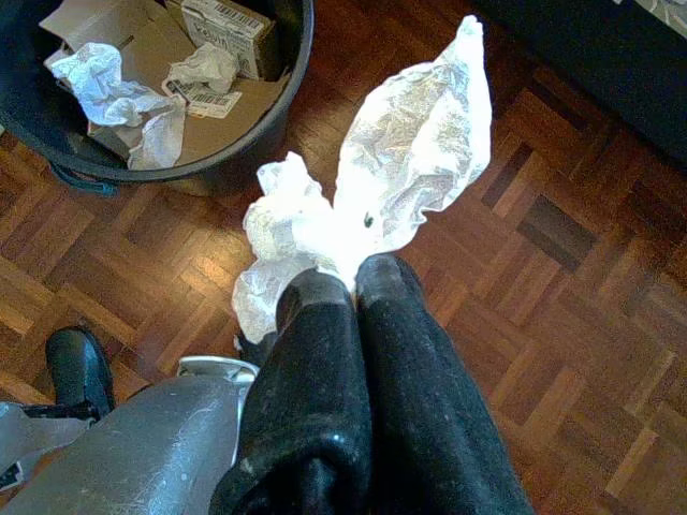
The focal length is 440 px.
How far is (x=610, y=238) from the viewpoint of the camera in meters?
0.715

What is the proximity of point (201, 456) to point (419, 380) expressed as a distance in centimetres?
13.0

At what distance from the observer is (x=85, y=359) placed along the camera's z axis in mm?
587

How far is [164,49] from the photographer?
0.501 meters

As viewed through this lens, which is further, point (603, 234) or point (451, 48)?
point (603, 234)

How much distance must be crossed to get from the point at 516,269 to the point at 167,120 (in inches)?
21.70

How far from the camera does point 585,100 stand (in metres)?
0.709

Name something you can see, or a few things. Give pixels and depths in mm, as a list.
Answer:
- small printed cardboard box (231, 26): 494 mm

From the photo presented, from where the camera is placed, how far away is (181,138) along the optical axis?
19.97 inches

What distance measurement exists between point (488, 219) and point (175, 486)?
0.643 metres

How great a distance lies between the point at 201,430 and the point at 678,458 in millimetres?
870

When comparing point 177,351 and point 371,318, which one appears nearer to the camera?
point 371,318

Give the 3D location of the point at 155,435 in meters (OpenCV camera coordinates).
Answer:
(-0.069, 0.067, 0.163)

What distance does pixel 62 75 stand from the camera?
420mm

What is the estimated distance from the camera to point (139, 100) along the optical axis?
0.476m

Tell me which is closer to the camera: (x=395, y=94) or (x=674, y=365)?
(x=395, y=94)

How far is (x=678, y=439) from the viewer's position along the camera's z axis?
72.4 centimetres

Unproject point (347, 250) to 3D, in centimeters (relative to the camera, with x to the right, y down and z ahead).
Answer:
(0.2, -0.1, 9.9)
